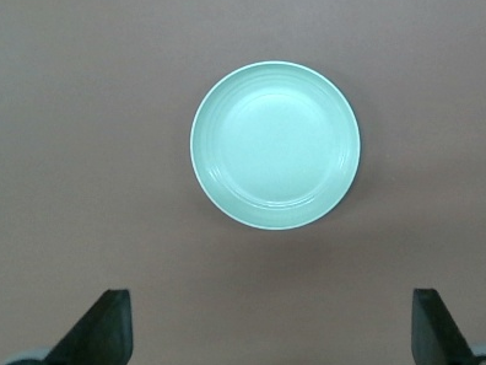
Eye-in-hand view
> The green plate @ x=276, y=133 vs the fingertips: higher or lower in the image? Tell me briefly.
In the image, the green plate @ x=276, y=133 appears higher than the fingertips.
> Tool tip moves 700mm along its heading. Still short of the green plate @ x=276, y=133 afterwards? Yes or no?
no
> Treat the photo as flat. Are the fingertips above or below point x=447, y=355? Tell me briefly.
In the photo, the fingertips are above point x=447, y=355.
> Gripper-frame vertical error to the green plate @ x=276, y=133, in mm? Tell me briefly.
A correction of 11mm up.
